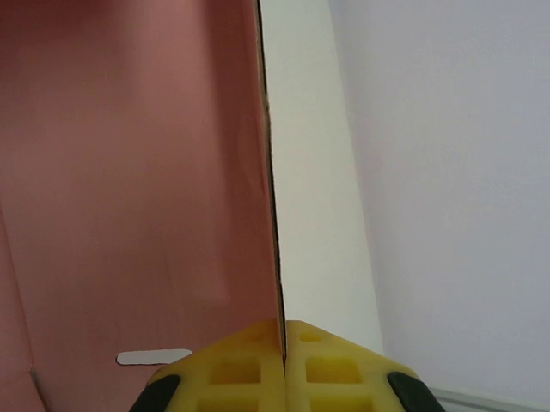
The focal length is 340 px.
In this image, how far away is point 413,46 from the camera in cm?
42.2

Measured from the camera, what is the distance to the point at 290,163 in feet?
1.029

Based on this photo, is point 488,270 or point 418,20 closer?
point 418,20

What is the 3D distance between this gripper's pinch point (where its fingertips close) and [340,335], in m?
0.350

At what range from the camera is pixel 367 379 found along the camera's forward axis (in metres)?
0.061

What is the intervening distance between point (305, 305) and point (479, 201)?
0.971ft

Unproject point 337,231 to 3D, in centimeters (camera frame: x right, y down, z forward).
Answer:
(7.4, 3.2, 41.4)

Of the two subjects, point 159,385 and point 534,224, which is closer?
point 159,385

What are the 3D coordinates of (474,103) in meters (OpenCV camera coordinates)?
(0.247, -0.128, 0.415)

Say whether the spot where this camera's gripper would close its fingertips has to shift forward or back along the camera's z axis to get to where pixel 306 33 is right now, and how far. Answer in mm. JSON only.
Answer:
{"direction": "forward", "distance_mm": 264}

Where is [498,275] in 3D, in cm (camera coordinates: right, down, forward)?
(31.8, 10.1, 47.6)

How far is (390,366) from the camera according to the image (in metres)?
0.066

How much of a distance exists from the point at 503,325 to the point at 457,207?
0.654 ft

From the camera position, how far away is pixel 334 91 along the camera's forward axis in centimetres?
42.6

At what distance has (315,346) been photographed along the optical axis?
0.245 feet

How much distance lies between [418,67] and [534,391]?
519 millimetres

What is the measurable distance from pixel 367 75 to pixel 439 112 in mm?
107

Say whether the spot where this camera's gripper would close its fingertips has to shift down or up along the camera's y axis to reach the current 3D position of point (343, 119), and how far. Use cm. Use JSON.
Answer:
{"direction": "up", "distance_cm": 15.1}

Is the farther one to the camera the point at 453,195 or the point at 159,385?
the point at 453,195

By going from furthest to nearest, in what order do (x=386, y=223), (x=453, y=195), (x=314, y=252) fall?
(x=386, y=223) → (x=453, y=195) → (x=314, y=252)

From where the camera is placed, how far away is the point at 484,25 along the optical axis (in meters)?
0.385

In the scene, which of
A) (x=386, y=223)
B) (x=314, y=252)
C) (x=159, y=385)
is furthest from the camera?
(x=386, y=223)

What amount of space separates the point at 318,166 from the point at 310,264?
0.352 feet

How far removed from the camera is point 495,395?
543mm

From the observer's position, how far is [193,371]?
0.066 m

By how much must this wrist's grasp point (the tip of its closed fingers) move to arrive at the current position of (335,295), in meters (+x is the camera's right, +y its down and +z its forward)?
(0.069, 0.072, 0.306)

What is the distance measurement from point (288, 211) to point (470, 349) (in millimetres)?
440
